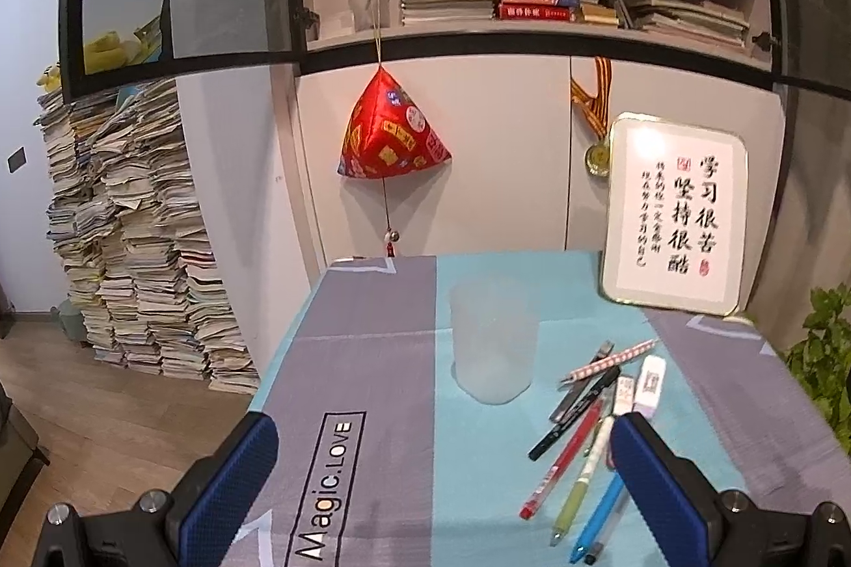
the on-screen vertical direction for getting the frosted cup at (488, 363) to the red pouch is up
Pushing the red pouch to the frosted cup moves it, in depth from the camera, closer
